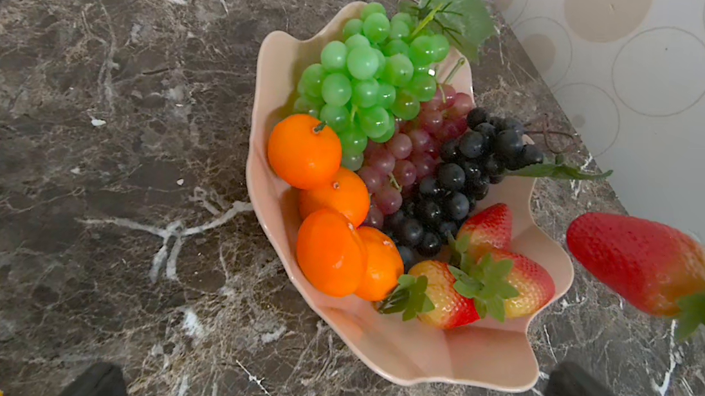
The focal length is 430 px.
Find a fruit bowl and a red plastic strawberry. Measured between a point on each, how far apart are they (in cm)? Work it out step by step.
Fruit bowl: pixel (483, 354), depth ~ 25.2 cm
Red plastic strawberry: pixel (642, 258), depth ~ 19.8 cm
Offset across the image ~ 8.6 cm
Depth offset = 25.2 - 19.8 = 5.4 cm
Total distance = sqrt(offset across the image**2 + depth offset**2) = sqrt(8.6**2 + 5.4**2) = 10.2 cm
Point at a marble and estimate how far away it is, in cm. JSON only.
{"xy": [2, 6], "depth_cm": 25.7}
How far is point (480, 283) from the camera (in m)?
0.265
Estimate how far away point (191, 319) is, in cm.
23.1
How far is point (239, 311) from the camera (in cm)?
24.6
